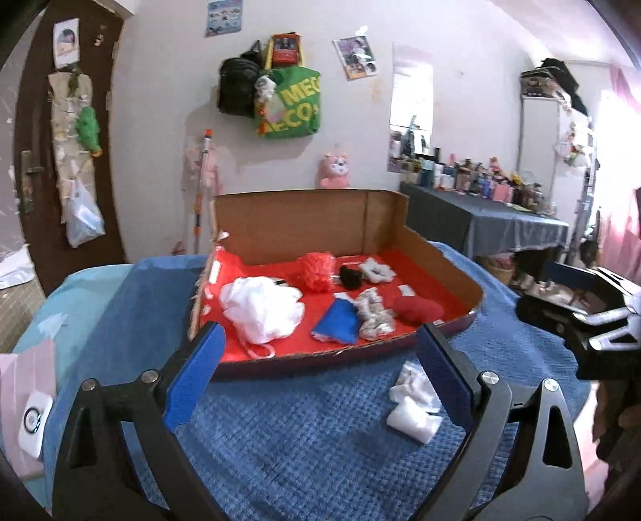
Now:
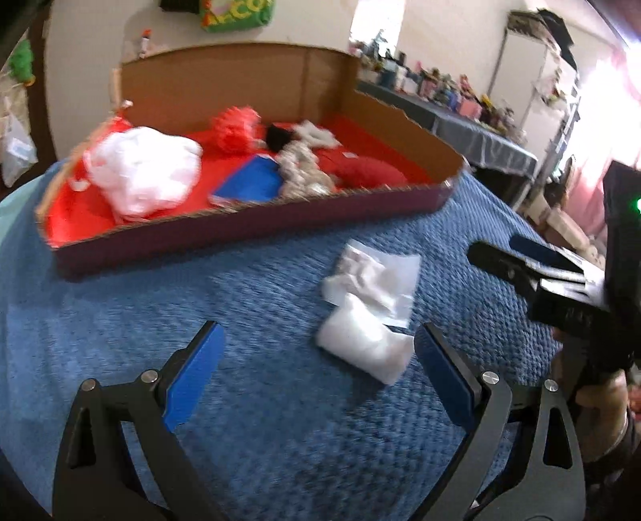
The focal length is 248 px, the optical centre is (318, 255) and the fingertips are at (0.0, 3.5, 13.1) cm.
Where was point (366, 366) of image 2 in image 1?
[414, 434]
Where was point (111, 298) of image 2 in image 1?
[249, 397]
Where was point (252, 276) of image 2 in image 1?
[347, 387]
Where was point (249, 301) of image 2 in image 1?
[346, 401]
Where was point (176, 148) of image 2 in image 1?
[287, 297]
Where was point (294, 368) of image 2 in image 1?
[373, 436]
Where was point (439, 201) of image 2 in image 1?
[468, 322]
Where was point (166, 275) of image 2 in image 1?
[291, 385]
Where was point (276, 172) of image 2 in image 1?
[355, 314]
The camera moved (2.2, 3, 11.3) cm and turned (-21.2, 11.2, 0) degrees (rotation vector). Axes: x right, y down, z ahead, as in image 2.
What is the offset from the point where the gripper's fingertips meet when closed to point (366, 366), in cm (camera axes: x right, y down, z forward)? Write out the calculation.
Match in image 1: (414, 434)
Lens distortion: too large to triangulate
Depth ≈ 11.3 cm
Right of the camera ≈ 2.4 cm
Down from the camera ≈ 5.5 cm
Offset = (right, down, depth) − fingertips = (2.4, 5.5, 11.3) − (0.0, 3.5, 13.1) = (2.4, 2.0, -1.8) cm
If I closed now, would that point be between the fingertips? maybe
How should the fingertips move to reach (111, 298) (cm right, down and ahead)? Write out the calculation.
Match in image 1: (249, 397)
Lens distortion: too large to triangulate
Depth ≈ 11.8 cm
Right of the camera ≈ -13.5 cm
Down from the camera ≈ 2.8 cm
Offset = (right, down, depth) − fingertips = (-13.5, 2.8, 11.8) − (0.0, 3.5, 13.1) = (-13.5, -0.7, -1.3) cm
If I closed now, would that point be between the fingertips? no
